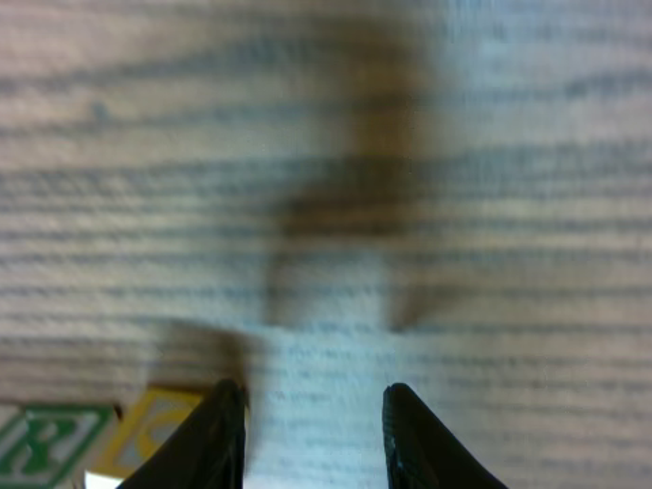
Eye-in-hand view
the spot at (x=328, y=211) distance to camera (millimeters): 101
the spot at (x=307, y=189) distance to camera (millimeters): 100
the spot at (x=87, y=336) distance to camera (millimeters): 118
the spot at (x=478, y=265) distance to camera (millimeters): 103
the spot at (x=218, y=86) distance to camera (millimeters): 94
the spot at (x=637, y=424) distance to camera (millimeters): 114
